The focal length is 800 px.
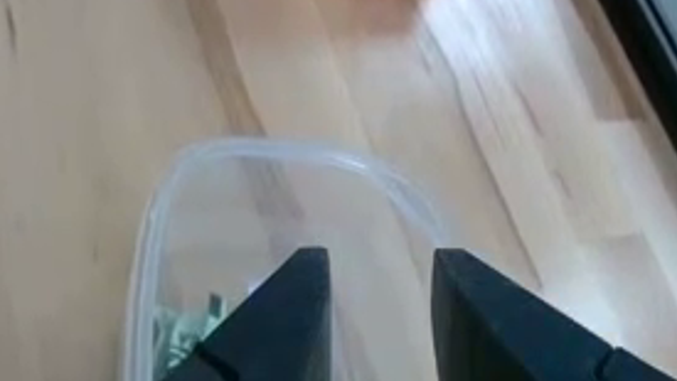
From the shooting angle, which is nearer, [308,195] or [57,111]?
[57,111]

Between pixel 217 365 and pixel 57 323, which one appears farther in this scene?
pixel 57 323

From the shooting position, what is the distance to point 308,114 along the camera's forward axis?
0.953 ft

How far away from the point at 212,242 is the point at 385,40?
125mm

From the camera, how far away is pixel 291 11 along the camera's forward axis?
12.14 inches

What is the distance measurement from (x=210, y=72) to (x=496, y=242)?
0.411ft

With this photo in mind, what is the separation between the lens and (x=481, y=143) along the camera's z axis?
0.330 metres

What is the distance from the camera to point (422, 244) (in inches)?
11.45

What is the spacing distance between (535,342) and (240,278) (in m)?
0.176

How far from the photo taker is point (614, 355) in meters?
0.078

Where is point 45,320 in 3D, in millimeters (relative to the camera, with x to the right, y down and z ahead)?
(-78, 35, 214)

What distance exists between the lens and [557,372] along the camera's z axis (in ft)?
0.243

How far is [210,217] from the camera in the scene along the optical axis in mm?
253

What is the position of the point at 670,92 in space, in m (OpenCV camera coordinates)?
(0.165, -0.049, 0.399)

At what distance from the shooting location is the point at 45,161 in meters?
0.233

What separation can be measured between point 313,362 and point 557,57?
334mm

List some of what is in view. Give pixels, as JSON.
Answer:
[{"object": "clear tub", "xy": [254, 173]}]

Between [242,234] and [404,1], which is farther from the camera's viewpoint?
[404,1]
